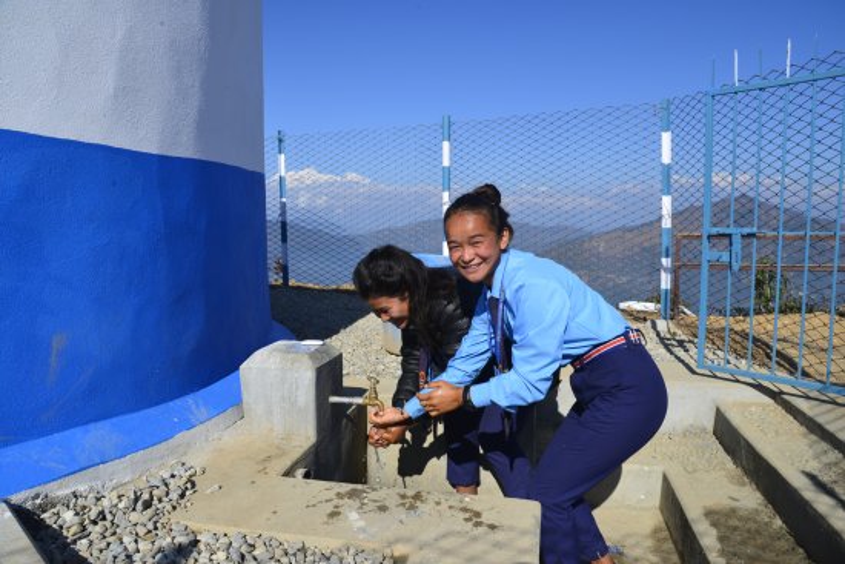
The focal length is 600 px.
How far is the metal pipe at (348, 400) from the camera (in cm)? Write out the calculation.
Edge pixels: (328, 399), (364, 401)
Physical span: about 20.7 cm
Apparent span = sqrt((364 - 328)^2 + (401 - 399)^2) = 36 px
Depth = focal length * physical span / apparent span = 600 * 20.7 / 36 = 345.0 cm
